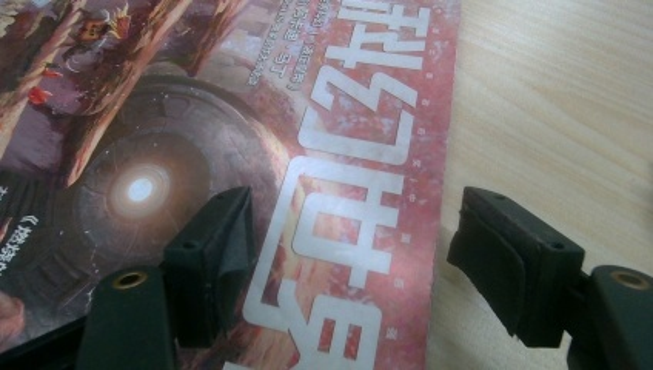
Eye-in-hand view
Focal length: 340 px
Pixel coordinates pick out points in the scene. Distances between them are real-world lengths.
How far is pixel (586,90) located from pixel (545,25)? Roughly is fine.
39 mm.
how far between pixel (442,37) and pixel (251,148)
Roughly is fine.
95 mm.
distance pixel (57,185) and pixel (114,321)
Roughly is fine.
96 mm.
